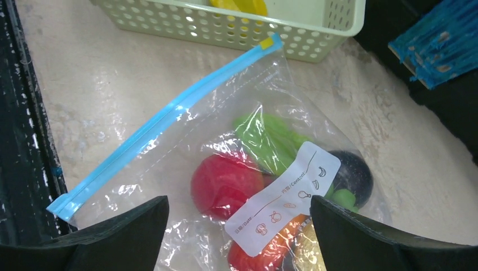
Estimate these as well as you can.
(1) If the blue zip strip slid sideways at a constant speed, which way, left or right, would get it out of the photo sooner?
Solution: Left
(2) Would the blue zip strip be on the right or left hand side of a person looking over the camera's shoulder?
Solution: Left
